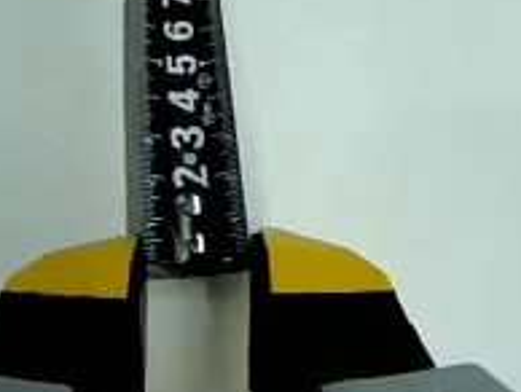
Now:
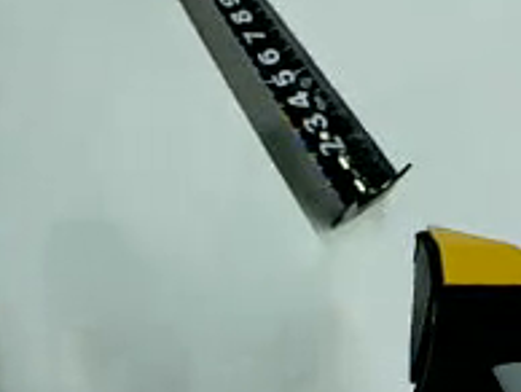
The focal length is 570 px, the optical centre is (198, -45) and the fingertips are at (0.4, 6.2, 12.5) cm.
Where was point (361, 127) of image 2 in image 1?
[234, 168]
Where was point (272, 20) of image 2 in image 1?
out of view
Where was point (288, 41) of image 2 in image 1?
[212, 20]
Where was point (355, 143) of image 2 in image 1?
[220, 186]
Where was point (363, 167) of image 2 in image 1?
[215, 221]
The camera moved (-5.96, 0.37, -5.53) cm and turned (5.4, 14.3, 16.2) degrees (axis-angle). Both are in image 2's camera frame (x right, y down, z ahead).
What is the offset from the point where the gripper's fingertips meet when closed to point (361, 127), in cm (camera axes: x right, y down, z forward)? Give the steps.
Same point in image 1: (234, 168)
Lens distortion: large, but it has little effect on this depth
With the camera's turn undone = (234, 168) rotated by (-5.4, -14.3, -16.2) degrees = (160, 233)
Shift in x = 160 - 361 = -201 px
Pixels from centre = 160 - 198 = -38 px
Depth = (focal length * move right - pixels from centre * move ahead) / shift = (570 * (-5.96) - (-38) * (-5.53)) / (-201) = (-3397.2 - 210.14) / (-201) = -3607.34 / (-201) = 17.9 cm
Right of the camera ~ 5.5 cm
Down from the camera ~ 5.8 cm
From the fingertips = (right, down, depth) - fingertips = (5.5, 5.8, 17.9) - (0.4, 6.2, 12.5) = (5.1, -0.4, 5.4) cm
Is that point where the fingertips would close? no
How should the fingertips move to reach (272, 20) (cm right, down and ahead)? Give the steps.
Same point in image 1: out of view, so can't triangulate
Estimated depth ~ 21.1 cm
Right of the camera = (x - centre x) * depth / focal length = (272 - 198) * 21.1 / 570 = 2.7 cm
Down from the camera = (y - centre y) * depth / focal length = (20 - (-45)) * 21.1 / 570 = 2.4 cm
From the fingertips = (right, down, depth) - fingertips = (2.7, 2.4, 21.1) - (0.4, 6.2, 12.5) = (2.3, -3.8, 8.6) cm
Is that point where the fingertips would close? no
